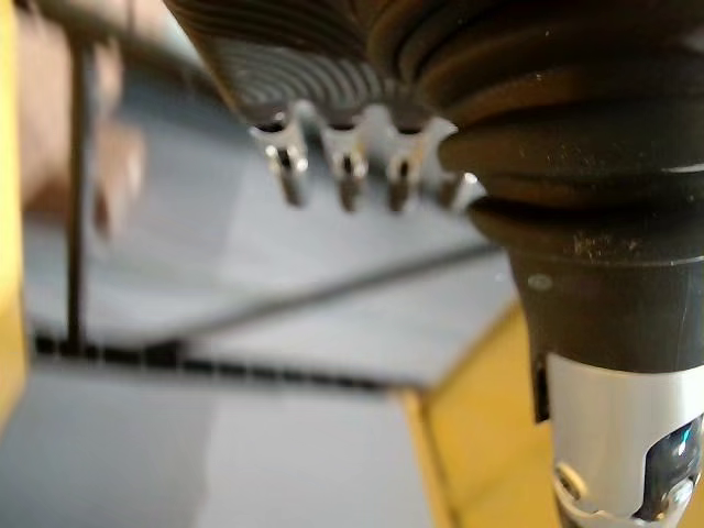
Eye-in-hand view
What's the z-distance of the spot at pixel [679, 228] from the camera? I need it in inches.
1.9 inches
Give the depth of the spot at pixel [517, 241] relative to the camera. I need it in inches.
2.5 inches
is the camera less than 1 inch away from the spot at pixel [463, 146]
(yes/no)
No
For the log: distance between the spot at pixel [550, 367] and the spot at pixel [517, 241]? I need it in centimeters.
2.8 centimeters
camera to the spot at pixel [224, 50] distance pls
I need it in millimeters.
77 millimeters
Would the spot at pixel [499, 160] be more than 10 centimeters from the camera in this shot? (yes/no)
No
